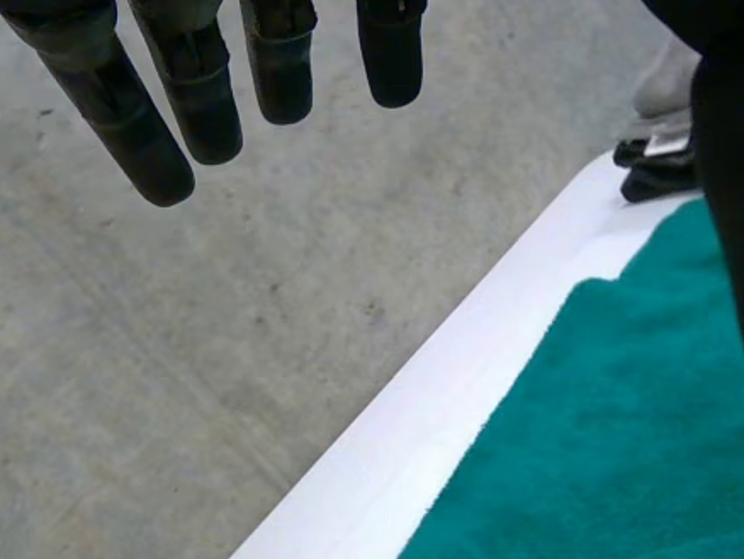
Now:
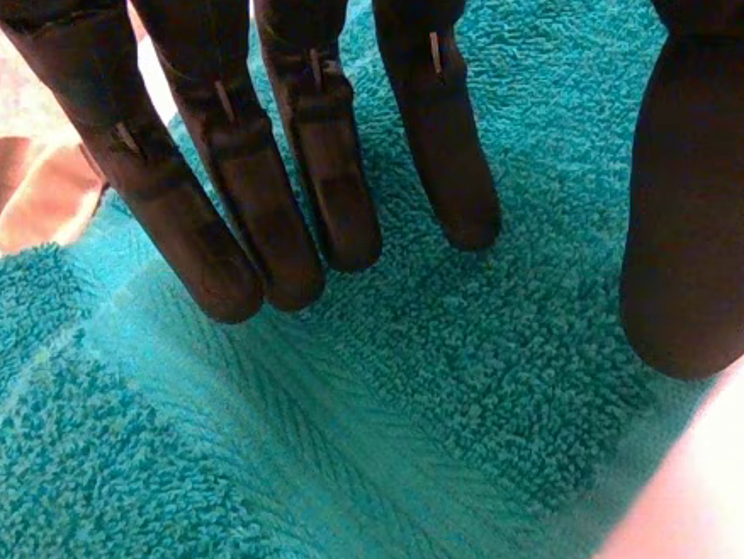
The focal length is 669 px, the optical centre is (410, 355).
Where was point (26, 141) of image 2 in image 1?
out of view
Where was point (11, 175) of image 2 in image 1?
out of view
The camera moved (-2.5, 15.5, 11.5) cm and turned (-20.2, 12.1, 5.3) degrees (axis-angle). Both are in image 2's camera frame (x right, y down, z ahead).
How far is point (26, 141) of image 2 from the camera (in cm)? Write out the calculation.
Same point in image 1: out of view, so can't triangulate
Depth ≈ 40.1 cm
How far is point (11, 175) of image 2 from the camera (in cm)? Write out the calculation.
Same point in image 1: out of view, so can't triangulate
Depth ≈ 39.4 cm
